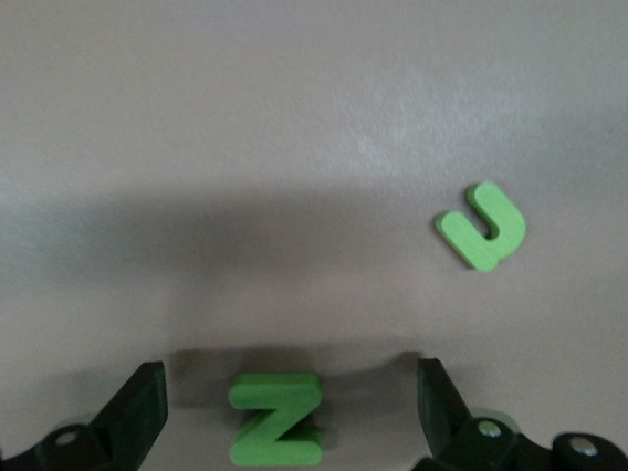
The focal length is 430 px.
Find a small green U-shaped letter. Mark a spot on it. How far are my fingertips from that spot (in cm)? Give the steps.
Where the fingertips would meet: at (292, 367), depth ~ 16.4 cm
Small green U-shaped letter: at (479, 251), depth ~ 14.4 cm
Forward = object depth - fingertip depth = 14.4 - 16.4 = -2.0 cm
Right of the fingertips ~ 6.4 cm
Down from the fingertips ~ -4.6 cm
Straight-line distance = sqrt(forward**2 + right**2 + down**2) = sqrt((-2.0)**2 + 6.4**2 + (-4.6)**2) = 8.1 cm
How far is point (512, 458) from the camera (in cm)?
9.6
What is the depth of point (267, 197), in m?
0.149
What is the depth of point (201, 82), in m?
0.147
